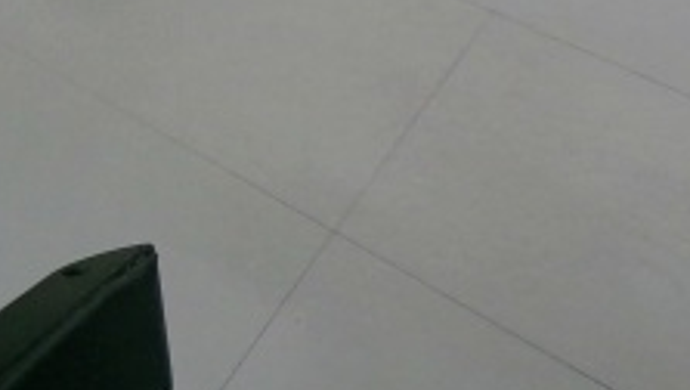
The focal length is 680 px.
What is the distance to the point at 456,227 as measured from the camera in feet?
0.63

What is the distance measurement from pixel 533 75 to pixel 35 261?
0.16 meters

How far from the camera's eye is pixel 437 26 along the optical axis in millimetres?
226

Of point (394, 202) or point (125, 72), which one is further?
point (125, 72)

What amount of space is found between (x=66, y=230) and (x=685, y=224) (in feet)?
0.60

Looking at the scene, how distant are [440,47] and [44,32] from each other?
0.14m

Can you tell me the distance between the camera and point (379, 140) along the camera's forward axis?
8.29 inches

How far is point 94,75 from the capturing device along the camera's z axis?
24.2 centimetres

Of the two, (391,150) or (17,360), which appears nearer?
(17,360)

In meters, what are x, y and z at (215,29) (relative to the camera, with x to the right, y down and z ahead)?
(-0.043, -0.056, 0.242)

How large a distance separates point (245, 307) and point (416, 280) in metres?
0.05

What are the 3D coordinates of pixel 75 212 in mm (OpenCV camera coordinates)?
(-81, 6, 219)

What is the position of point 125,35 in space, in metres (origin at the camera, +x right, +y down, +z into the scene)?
(-0.074, -0.055, 0.247)

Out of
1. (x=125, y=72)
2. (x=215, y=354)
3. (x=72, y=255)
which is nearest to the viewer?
(x=215, y=354)

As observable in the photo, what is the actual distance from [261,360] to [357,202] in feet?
0.17

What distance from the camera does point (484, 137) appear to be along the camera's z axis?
0.670 ft

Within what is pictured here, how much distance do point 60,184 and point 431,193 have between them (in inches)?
4.60

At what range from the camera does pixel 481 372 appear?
17.4 cm

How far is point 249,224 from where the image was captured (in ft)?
0.68

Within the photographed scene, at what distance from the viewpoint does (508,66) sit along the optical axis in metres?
0.21

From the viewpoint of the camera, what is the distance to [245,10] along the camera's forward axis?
24.3 centimetres

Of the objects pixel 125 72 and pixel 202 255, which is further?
pixel 125 72

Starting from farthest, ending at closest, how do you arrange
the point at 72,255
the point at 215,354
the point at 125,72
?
the point at 125,72 > the point at 72,255 > the point at 215,354
